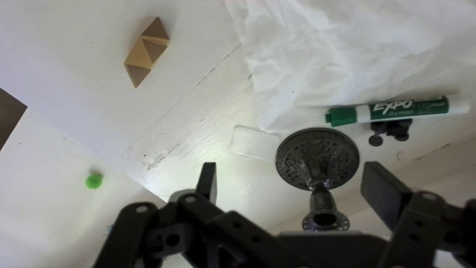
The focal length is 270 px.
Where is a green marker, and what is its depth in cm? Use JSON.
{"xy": [394, 110], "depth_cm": 25.1}
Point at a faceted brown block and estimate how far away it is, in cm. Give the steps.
Pixel: (147, 52)
Endpoints: (129, 76), (163, 26)
Span in pixels = √((163 - 129)² + (76 - 26)²) = 60 px
Real span ≈ 5.8 cm
Depth = focal length × real span / span in pixels = 270 × 5.8 / 60 = 26.1 cm
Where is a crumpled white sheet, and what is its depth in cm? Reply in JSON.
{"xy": [346, 56], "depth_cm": 23.4}
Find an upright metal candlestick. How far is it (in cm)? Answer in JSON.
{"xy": [318, 176], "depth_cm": 28.7}
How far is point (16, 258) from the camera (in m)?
1.136
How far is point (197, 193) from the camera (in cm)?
12.1
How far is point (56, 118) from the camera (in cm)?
33.2
